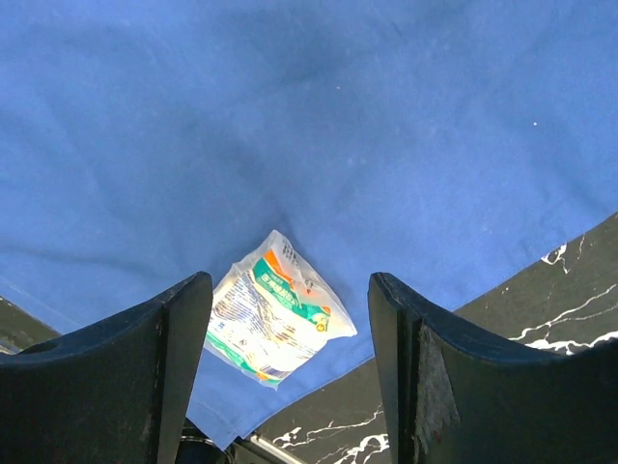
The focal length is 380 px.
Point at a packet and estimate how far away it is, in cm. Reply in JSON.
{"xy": [275, 314], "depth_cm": 23.5}
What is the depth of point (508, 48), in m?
0.175
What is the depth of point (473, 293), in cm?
24.5
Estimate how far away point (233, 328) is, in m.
0.246
